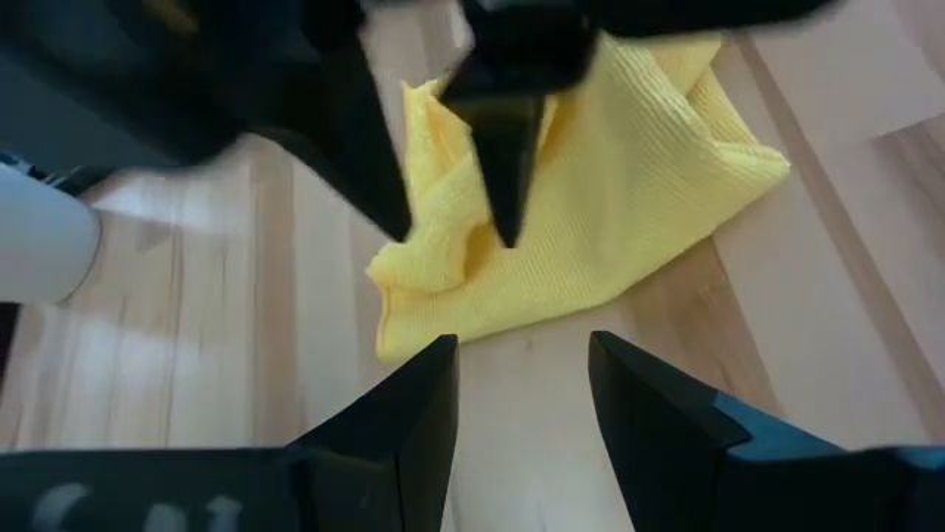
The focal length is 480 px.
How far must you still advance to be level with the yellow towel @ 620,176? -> 0.08 m
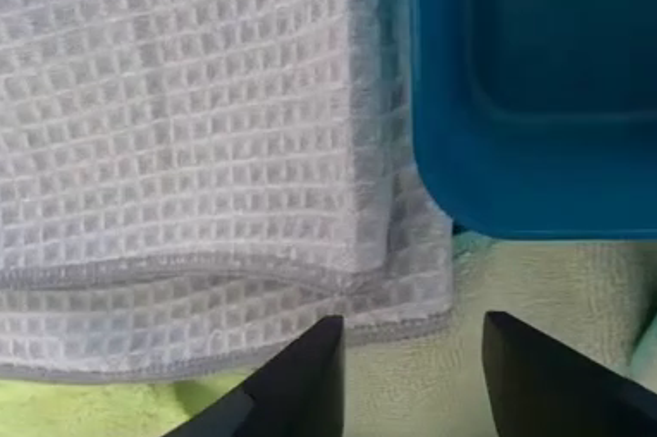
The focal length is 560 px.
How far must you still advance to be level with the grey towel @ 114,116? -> 0.07 m
